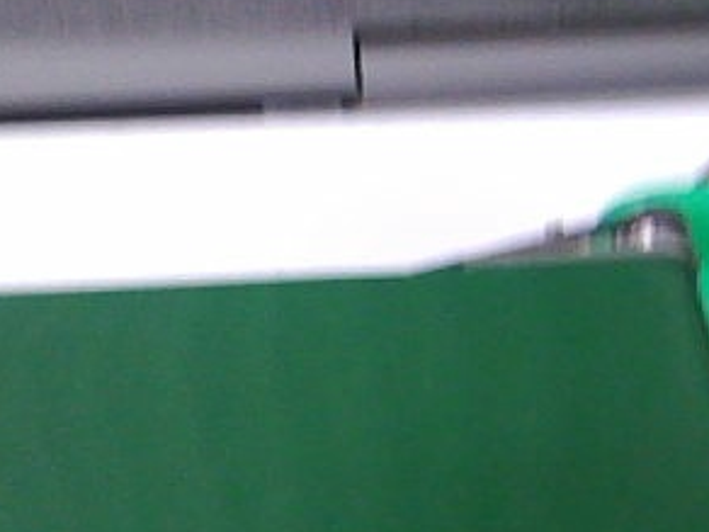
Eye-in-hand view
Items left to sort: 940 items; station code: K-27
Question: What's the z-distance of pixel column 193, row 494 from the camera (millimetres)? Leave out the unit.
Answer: 340

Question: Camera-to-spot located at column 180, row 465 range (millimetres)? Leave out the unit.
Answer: 348

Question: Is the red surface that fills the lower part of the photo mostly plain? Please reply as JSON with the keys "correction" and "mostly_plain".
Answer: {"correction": "The surface filling the lower part of the photo is dark green, not red.", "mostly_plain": true}

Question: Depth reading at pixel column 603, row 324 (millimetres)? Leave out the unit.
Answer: 376

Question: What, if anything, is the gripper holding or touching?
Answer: No object can be seen held in the gripper, and it is unclear whether it is touching anything.

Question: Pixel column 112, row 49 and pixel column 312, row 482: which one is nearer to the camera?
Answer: pixel column 312, row 482

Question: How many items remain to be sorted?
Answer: There are 940 items left to sort.

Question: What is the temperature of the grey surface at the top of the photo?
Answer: The temperature of the grey surface cannot be determined from the photo.

